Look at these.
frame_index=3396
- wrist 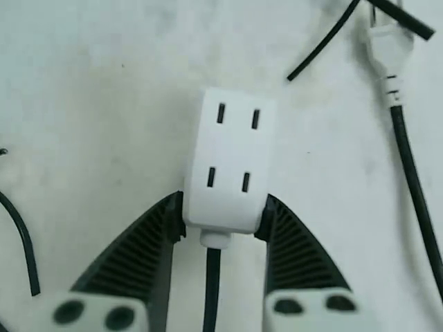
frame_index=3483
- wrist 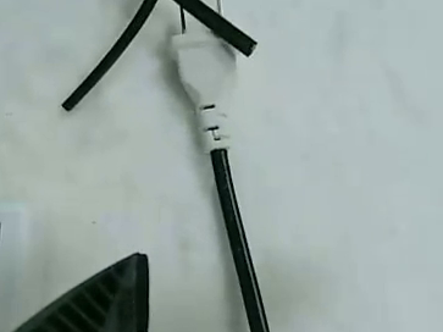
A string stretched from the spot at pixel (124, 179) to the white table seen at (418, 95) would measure 0.10 m.
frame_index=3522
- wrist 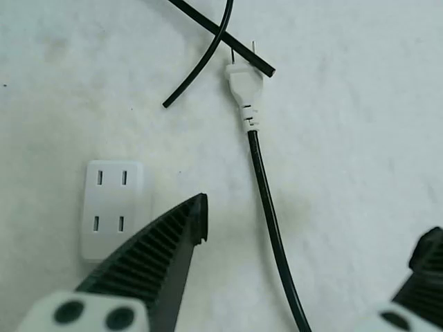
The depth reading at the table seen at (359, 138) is 0.17 m.
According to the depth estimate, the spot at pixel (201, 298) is 0.16 m from the camera.
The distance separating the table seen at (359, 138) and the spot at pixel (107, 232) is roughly 0.14 m.
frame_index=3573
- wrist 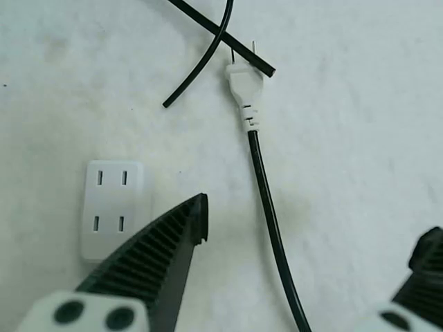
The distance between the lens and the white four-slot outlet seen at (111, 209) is 0.15 m.
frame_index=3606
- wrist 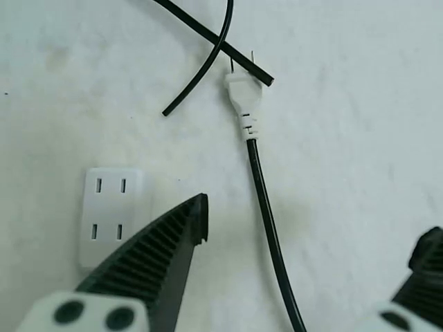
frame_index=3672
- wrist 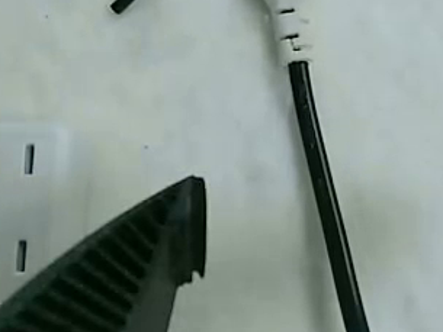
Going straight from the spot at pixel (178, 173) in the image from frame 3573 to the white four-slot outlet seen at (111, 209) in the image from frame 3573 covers 0.04 m.
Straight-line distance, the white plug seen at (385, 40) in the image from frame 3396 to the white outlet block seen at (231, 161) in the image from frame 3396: 0.10 m.
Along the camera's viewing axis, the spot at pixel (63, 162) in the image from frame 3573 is 0.18 m out.
